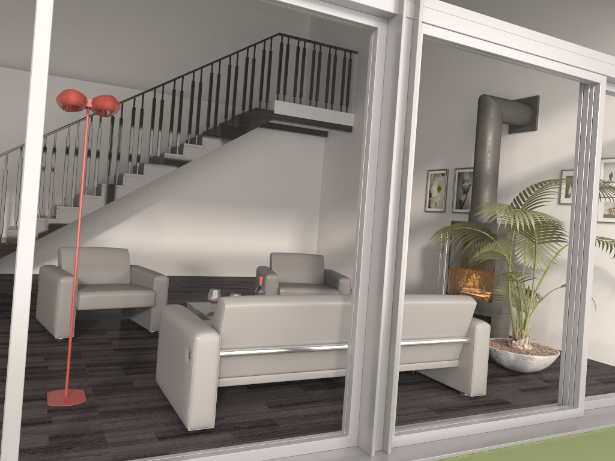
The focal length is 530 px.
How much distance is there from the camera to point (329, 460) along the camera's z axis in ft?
8.35

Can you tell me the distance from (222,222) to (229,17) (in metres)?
4.07

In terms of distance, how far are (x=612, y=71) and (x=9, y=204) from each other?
305 inches

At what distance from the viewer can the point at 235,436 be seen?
9.12ft

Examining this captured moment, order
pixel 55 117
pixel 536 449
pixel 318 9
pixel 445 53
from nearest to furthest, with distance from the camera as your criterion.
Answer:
pixel 318 9
pixel 536 449
pixel 445 53
pixel 55 117

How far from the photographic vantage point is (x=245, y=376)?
301cm

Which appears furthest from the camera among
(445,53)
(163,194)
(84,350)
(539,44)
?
(163,194)

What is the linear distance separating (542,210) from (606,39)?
5.87ft

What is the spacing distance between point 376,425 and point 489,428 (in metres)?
0.84

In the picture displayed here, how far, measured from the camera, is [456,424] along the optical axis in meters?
2.98

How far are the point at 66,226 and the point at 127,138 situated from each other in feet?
5.45

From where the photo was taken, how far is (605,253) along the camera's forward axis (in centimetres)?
505

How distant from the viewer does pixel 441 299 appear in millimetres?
3494

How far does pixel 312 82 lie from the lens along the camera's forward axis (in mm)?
8919

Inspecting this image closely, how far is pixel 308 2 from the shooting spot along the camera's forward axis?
2536mm

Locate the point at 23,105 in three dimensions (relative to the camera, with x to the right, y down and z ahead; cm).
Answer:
(-419, -154, 786)

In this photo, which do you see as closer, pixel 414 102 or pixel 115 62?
pixel 414 102

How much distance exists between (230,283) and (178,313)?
17.8ft

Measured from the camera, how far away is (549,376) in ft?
14.4

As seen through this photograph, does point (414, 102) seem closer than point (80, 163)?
Yes

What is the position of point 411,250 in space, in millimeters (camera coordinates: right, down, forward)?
(1484, 575, 7625)

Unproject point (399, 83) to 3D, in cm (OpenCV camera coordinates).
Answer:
(46, -62, 263)

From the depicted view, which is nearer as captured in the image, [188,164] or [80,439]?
[80,439]
